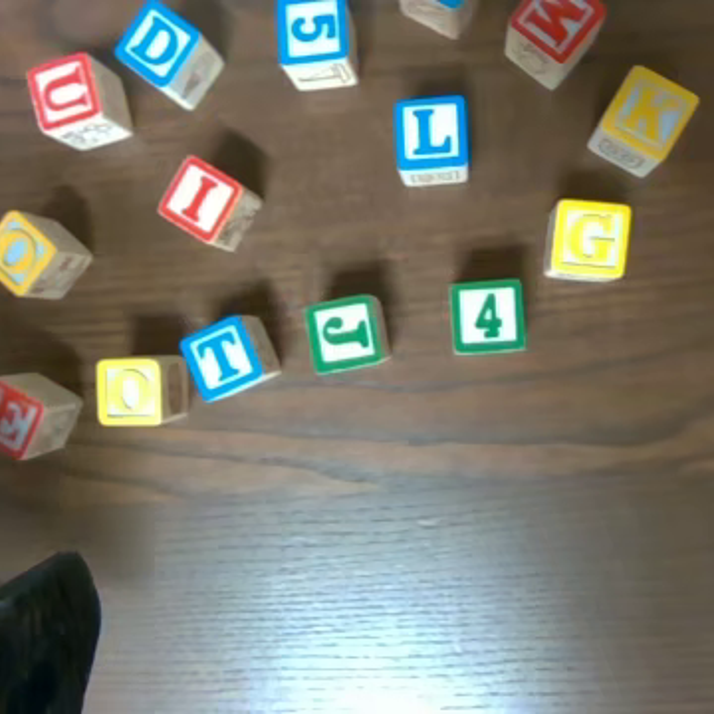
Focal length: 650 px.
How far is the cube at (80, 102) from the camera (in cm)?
29.3
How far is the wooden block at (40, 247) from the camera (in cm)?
30.5
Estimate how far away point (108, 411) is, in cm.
29.1
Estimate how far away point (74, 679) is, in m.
0.089
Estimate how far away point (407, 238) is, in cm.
30.5
